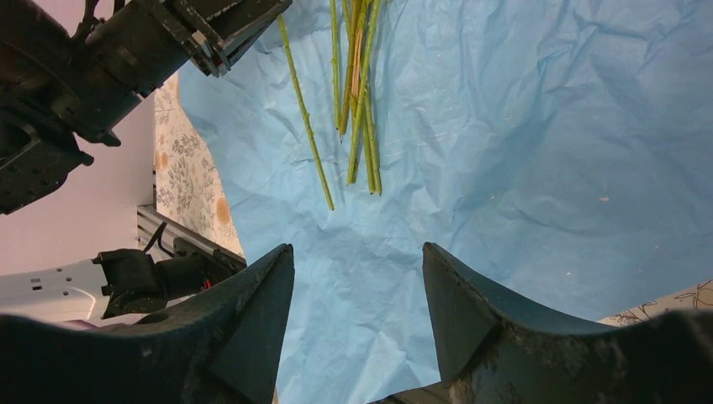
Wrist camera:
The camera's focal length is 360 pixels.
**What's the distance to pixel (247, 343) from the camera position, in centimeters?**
8.9 cm

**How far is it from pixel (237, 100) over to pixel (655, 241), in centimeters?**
43.4 cm

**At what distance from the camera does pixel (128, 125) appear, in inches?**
28.8 in

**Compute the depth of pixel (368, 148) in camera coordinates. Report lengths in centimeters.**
33.3 cm

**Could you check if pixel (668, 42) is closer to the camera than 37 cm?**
yes

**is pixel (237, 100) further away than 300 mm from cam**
yes

